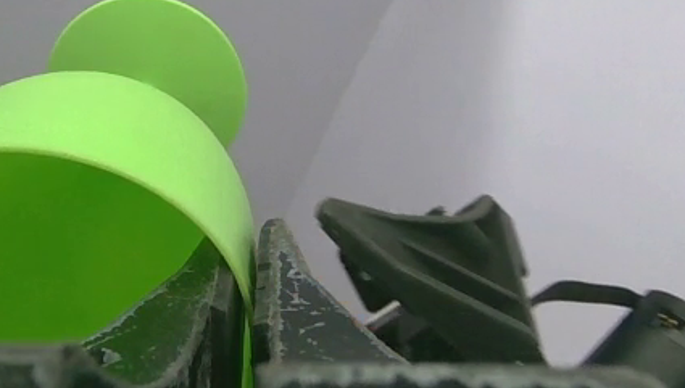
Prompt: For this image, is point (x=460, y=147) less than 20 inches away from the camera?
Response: no

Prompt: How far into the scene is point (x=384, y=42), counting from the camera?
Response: roughly 1.120 meters

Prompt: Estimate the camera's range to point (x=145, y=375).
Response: roughly 0.070 meters

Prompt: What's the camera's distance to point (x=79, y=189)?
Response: roughly 0.165 meters

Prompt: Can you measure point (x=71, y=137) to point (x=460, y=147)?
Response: roughly 0.940 meters

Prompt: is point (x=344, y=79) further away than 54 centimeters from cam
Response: yes

